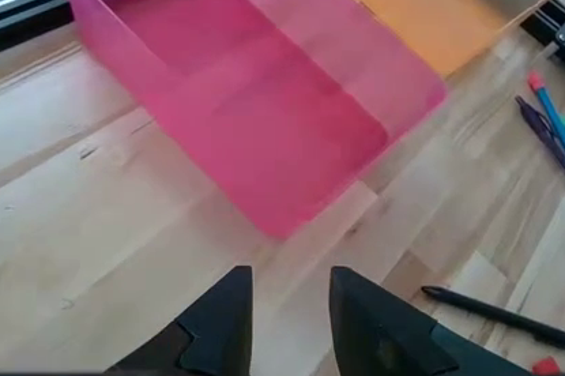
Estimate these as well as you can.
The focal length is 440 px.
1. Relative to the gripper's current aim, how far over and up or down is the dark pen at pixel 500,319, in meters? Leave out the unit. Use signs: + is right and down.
+0.175, +0.136
